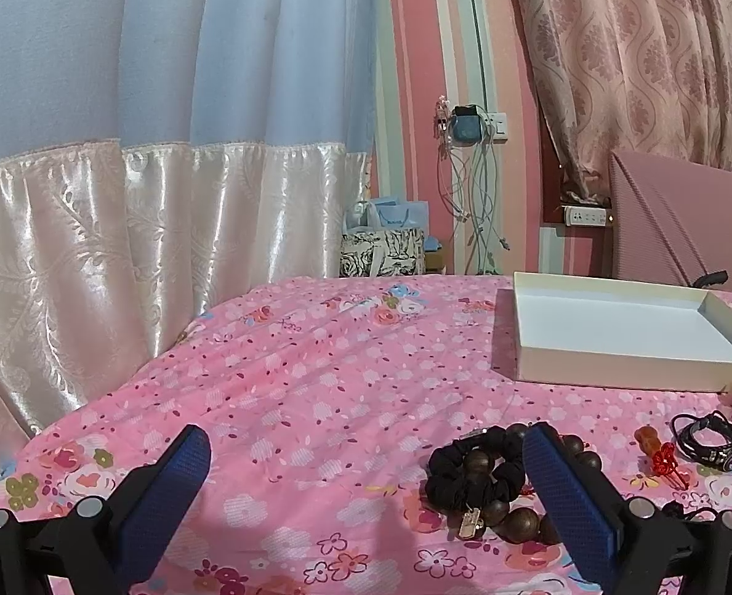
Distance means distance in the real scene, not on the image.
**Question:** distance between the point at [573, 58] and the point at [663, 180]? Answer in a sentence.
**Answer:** The actual distance between the point at [573, 58] and the point at [663, 180] is close to 478 millimetres.

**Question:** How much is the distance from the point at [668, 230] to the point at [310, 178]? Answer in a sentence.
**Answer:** The distance separating the point at [668, 230] and the point at [310, 178] is roughly 1074 millimetres.

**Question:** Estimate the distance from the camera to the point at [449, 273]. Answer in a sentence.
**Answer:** The z-distance from the camera to the point at [449, 273] is 1244 millimetres.

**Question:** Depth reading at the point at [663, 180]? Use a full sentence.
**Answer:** The distance from the camera to the point at [663, 180] comes out to 897 millimetres.

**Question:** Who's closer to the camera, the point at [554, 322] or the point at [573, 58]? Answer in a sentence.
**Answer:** Depth-wise, of the point at [554, 322] and the point at [573, 58], the nearer is the point at [554, 322].

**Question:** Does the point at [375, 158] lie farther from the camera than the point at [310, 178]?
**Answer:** yep

